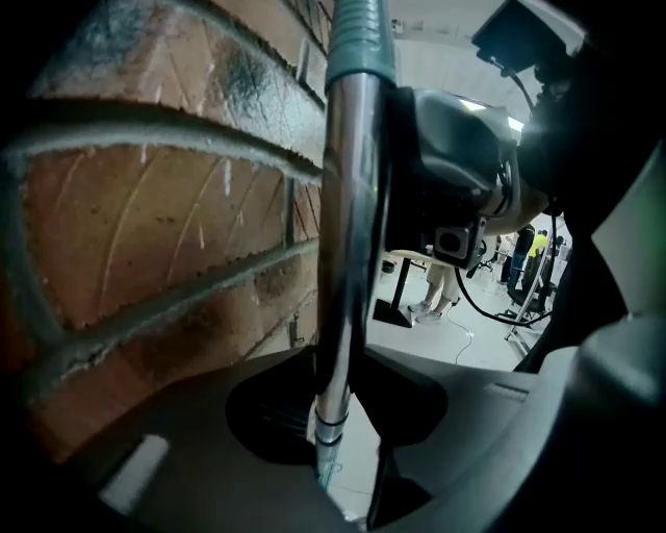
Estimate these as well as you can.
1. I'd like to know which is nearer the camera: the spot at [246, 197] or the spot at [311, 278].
the spot at [246, 197]
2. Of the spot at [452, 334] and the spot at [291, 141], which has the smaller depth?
the spot at [291, 141]
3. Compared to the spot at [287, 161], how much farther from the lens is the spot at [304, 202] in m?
approx. 0.031 m
